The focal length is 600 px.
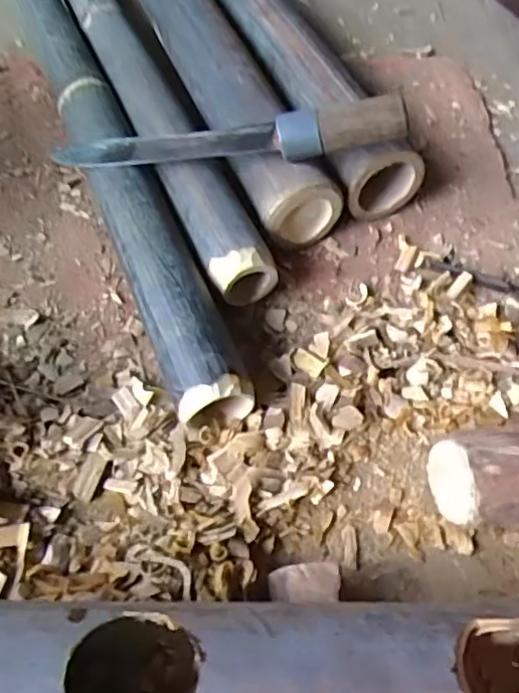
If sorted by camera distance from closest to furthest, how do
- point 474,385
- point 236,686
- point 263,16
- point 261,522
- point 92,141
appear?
1. point 236,686
2. point 261,522
3. point 474,385
4. point 92,141
5. point 263,16

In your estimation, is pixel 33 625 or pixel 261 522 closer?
pixel 33 625

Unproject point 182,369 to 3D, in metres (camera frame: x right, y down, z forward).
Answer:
(-0.056, 0.017, 0.440)

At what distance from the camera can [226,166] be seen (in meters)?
0.540

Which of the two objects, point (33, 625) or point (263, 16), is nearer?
point (33, 625)

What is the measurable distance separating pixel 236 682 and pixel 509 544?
0.248 metres

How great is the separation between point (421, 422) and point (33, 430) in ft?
0.996

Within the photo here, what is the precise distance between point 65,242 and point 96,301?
0.250ft

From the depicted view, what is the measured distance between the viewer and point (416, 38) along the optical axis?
0.777m

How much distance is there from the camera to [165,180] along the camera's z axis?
1.793ft

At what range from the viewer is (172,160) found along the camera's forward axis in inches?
20.98

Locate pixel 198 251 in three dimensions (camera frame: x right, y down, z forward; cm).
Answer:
(-5.2, -8.1, 51.7)

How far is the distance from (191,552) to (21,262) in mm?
310

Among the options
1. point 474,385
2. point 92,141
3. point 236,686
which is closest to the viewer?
point 236,686

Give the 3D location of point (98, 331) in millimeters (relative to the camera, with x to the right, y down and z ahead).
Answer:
(-139, -13, 520)

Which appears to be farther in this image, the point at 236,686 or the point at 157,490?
the point at 157,490

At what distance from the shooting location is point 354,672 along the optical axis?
30.4 cm

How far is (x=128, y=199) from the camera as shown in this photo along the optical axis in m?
0.524

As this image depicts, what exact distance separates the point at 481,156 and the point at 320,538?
0.455 metres

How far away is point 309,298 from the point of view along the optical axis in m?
0.545

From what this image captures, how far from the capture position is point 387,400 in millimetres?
487

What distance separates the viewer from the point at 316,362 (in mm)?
482

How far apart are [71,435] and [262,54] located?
0.451m
